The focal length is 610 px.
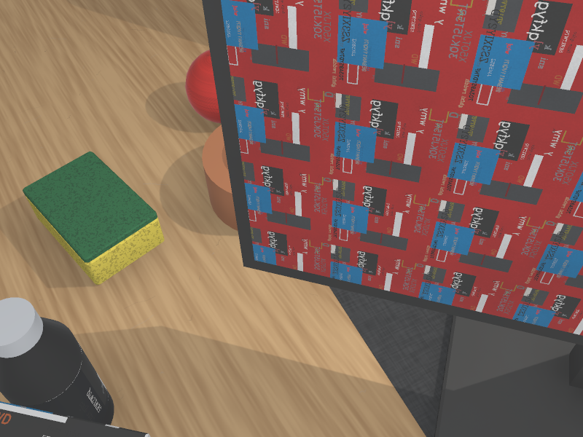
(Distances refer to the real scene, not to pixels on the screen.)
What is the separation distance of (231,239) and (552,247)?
282 millimetres

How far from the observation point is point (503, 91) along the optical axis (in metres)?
0.249

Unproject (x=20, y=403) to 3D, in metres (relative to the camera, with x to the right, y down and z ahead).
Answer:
(-0.156, 0.107, 0.349)

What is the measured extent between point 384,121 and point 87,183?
0.323m

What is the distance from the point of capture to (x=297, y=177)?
0.325 meters

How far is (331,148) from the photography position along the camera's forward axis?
0.990 feet

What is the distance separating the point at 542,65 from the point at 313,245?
17.3 centimetres

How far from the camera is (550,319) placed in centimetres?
35.3

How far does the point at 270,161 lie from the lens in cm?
32.2

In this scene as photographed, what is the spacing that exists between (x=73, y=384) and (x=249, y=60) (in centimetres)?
22.0

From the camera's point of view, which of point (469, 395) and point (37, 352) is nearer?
point (37, 352)

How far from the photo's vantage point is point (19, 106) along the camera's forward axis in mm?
647

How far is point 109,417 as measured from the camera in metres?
0.417

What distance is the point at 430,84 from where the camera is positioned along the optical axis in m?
0.257

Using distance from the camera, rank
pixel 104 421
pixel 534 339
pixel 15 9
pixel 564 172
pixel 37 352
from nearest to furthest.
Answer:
pixel 564 172, pixel 37 352, pixel 104 421, pixel 534 339, pixel 15 9

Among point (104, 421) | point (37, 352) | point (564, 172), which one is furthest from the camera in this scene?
point (104, 421)

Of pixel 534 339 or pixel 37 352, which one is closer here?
pixel 37 352

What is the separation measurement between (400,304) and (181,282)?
17.7 centimetres

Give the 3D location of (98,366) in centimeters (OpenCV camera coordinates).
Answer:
(-14.2, 10.9, 44.9)

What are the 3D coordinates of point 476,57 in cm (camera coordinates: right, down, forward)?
(7.3, -6.4, 24.1)

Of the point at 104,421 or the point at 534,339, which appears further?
the point at 534,339

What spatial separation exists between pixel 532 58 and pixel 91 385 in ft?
1.025

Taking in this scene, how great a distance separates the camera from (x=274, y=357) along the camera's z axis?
0.450m
